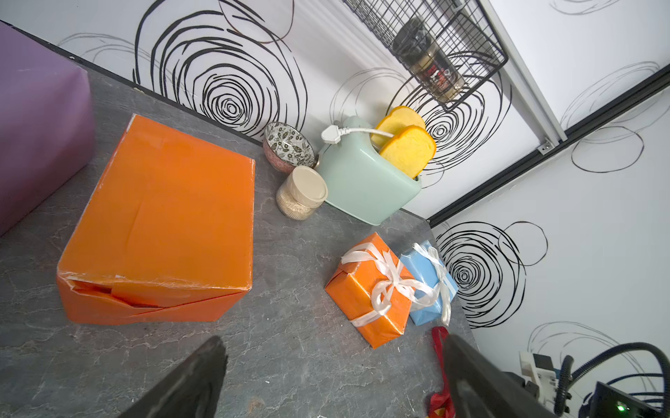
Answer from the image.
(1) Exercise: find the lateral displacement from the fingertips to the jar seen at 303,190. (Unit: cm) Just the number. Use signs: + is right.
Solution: -5.1
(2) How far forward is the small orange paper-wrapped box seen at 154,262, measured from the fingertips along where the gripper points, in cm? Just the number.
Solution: 9.7
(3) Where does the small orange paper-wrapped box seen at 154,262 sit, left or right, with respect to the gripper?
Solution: left
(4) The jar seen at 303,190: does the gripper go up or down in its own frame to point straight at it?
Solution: down
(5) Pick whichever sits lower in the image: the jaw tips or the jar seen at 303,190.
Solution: the jaw tips
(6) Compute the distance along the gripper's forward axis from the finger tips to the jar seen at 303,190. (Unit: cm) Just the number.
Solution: 32.6
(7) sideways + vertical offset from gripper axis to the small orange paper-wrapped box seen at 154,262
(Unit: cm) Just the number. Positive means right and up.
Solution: (-15.1, -3.8)
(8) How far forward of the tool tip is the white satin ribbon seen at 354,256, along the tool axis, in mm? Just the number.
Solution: 273
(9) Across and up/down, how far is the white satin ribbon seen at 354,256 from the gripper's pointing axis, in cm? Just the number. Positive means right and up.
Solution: (3.9, -16.5)
